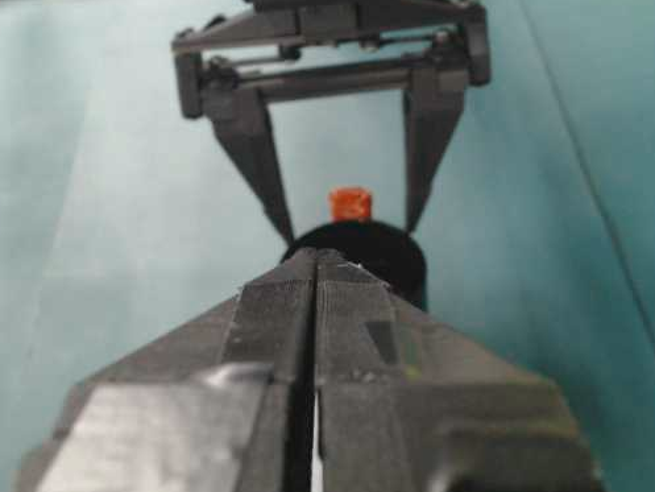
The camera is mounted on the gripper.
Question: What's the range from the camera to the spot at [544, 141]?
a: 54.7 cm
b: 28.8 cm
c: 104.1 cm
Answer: a: 54.7 cm

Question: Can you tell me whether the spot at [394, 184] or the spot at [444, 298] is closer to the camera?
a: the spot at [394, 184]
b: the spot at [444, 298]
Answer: b: the spot at [444, 298]

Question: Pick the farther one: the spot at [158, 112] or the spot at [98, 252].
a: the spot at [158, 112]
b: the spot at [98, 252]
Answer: a: the spot at [158, 112]

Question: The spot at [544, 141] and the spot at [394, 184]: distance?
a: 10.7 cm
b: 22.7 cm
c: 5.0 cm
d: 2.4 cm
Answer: a: 10.7 cm

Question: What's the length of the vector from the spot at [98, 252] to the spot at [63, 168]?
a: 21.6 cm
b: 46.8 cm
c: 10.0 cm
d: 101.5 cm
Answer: c: 10.0 cm

